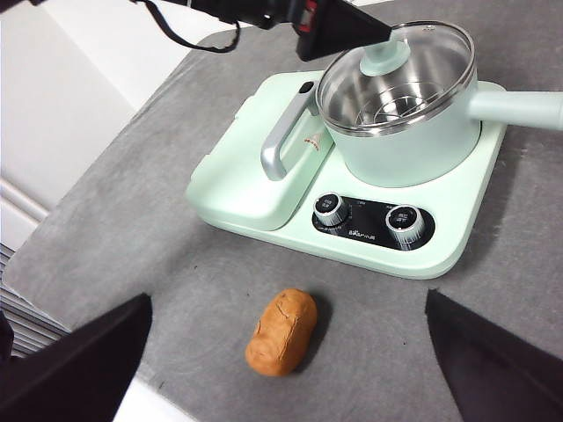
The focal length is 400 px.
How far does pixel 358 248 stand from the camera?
398 mm

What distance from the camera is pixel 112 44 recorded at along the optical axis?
133.7 cm

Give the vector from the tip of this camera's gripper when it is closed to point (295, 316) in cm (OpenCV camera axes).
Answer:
(0.5, 7.7, 27.1)

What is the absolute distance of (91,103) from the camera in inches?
59.92

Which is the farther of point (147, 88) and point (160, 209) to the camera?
point (147, 88)

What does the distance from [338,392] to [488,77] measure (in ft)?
1.461

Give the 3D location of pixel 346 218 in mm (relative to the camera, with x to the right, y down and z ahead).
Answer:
(62, 9, 426)

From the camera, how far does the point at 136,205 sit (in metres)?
0.729

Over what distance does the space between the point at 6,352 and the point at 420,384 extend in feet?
1.503

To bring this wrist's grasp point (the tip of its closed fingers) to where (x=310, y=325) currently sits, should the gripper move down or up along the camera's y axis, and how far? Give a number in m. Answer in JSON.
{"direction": "down", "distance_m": 0.090}

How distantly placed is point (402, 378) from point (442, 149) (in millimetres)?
216

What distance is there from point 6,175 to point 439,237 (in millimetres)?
1503

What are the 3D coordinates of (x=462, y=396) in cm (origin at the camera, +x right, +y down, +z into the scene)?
(4.4, 4.8, 10.2)

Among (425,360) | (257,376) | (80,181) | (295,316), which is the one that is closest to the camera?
(425,360)

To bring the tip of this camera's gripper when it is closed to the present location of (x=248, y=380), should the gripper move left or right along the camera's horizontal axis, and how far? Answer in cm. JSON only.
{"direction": "left", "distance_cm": 4.4}

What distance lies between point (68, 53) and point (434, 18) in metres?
1.293

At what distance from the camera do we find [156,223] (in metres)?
0.669

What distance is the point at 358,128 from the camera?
373mm

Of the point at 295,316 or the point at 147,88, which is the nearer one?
the point at 295,316

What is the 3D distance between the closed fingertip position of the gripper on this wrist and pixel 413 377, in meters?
0.286

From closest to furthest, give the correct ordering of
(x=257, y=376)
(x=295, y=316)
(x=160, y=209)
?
(x=295, y=316) < (x=257, y=376) < (x=160, y=209)

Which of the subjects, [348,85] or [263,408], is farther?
[348,85]

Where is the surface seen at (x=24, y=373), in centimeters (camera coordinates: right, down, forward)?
(-5.2, 3.2, 7.8)

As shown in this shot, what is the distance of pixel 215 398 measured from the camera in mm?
431

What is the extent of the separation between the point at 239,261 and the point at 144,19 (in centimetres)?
95.5

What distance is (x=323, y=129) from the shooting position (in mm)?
490

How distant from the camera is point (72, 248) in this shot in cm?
73.5
